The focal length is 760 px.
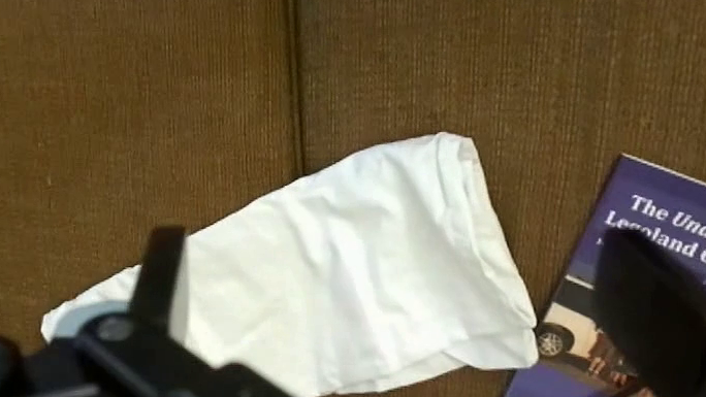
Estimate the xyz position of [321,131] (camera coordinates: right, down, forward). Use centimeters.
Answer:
(-2.8, -5.8, 65.5)

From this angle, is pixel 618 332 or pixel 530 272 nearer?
pixel 618 332

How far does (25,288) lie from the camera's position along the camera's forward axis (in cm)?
77.6

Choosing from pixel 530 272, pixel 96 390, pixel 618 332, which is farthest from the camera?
pixel 530 272

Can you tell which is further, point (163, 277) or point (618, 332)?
point (618, 332)

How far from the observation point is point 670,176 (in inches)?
22.55

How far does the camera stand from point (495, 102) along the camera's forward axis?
1.976ft

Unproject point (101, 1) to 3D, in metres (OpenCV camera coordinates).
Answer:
(-0.238, -0.188, 0.690)

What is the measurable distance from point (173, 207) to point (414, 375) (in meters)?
0.265

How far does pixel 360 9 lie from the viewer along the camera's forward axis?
622 millimetres

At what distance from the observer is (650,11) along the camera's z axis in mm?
554

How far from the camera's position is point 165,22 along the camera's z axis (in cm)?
67.4

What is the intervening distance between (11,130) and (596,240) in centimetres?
56.2

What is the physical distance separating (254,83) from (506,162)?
0.731ft

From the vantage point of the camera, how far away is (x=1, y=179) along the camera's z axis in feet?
2.498

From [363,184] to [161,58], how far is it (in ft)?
0.730

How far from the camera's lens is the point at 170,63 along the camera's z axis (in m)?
0.680

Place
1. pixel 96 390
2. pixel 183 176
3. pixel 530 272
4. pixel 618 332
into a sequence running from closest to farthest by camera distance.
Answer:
pixel 96 390 → pixel 618 332 → pixel 530 272 → pixel 183 176

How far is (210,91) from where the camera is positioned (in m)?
0.674

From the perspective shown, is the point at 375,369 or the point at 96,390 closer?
the point at 96,390

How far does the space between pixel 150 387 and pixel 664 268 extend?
3.81 inches

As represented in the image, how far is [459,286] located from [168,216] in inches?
10.93

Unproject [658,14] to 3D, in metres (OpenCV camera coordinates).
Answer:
(0.206, -0.127, 0.552)
